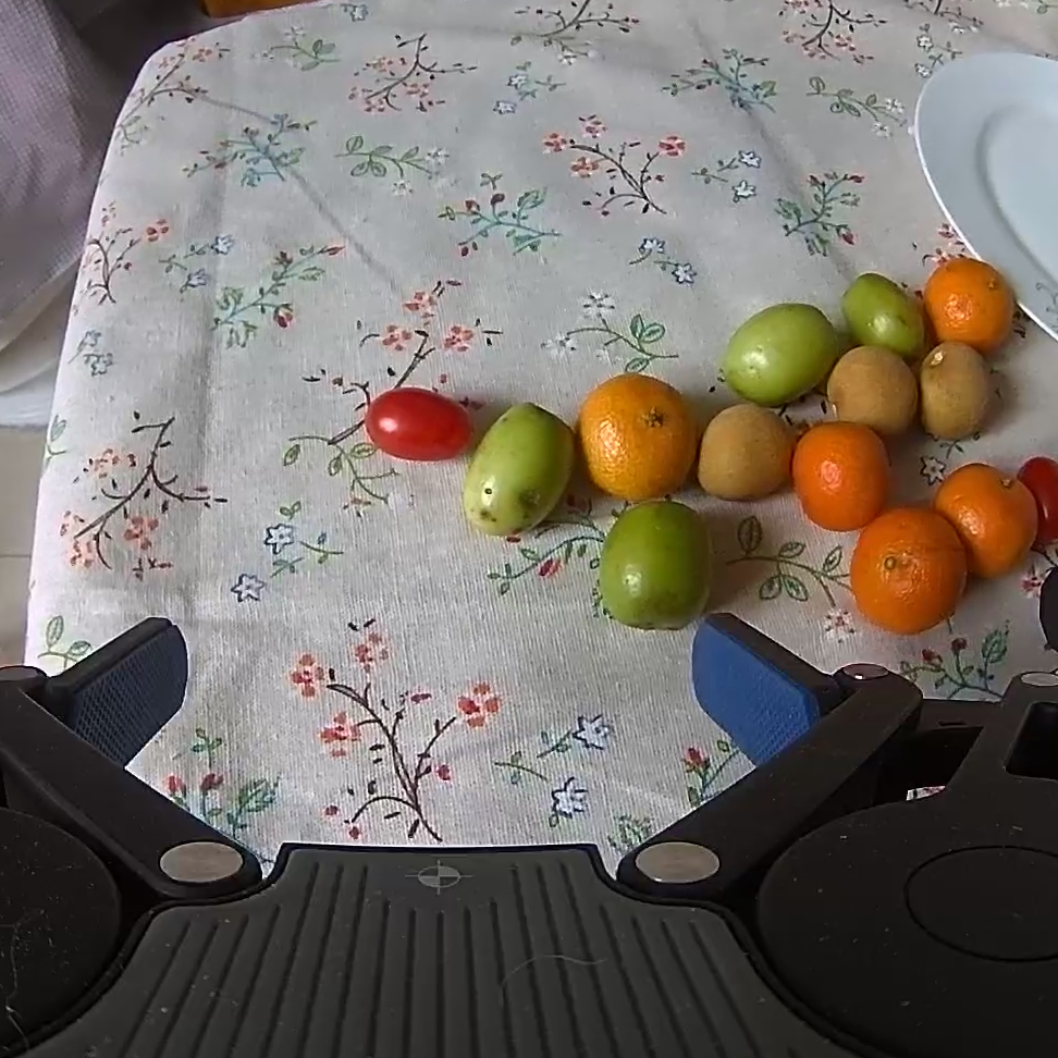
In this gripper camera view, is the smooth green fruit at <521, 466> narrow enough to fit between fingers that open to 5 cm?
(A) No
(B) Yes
(B)
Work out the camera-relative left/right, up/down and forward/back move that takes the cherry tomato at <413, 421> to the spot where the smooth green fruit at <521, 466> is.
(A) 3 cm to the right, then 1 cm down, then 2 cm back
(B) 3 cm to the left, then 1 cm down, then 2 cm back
(A)
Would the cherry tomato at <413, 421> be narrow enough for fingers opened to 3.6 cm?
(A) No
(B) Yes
(B)
